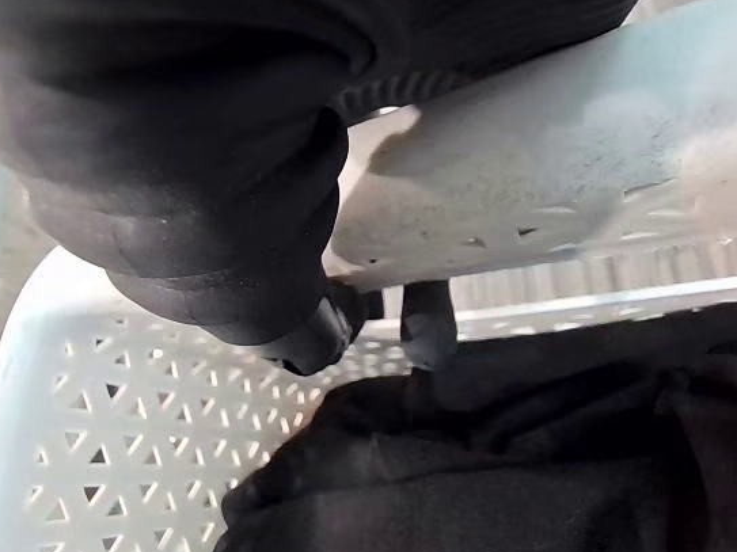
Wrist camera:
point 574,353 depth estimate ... 0.186m
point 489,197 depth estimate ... 0.080m
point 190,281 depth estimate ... 0.061m
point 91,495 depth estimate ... 0.131m
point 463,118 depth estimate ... 0.080m
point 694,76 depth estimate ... 0.066m
